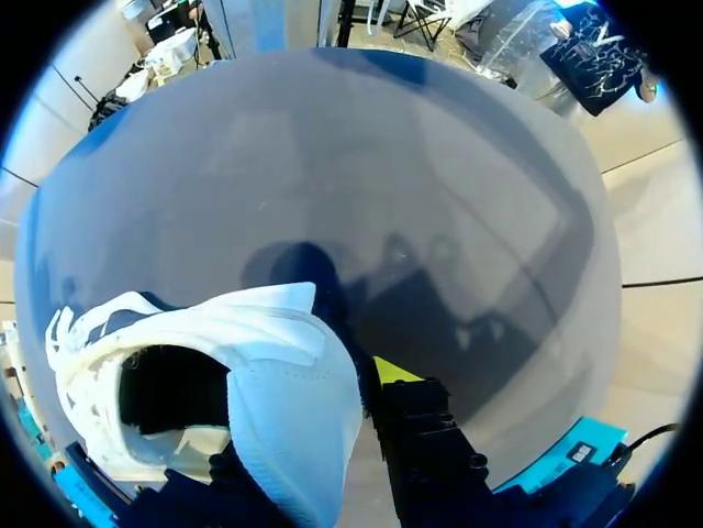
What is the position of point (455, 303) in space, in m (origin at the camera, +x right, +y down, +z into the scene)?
(0.091, 0.029, 0.183)

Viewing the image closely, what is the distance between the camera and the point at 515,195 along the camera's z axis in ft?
0.68

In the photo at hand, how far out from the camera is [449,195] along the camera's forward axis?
0.629ft

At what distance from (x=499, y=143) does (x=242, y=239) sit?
30.2 cm

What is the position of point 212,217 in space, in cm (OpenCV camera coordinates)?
(-11.2, -4.2, 16.3)

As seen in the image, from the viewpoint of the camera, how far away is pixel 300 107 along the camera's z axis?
0.18 meters

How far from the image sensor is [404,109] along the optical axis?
0.642 ft

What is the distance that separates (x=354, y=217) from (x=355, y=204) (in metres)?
0.01

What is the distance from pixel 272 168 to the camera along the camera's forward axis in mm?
173

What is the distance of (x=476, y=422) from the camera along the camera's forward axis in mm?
176

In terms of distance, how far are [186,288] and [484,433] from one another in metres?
0.33

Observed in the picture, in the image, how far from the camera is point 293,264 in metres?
0.17

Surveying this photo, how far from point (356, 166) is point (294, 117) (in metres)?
0.08

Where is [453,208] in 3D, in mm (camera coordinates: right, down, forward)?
(94, -55, 191)

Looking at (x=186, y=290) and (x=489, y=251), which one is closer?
(x=186, y=290)

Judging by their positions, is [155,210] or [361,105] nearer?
[155,210]

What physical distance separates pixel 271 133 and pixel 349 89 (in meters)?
0.10

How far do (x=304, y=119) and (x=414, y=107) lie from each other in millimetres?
118

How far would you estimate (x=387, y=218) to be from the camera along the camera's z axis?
181 mm

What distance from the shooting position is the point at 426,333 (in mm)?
177
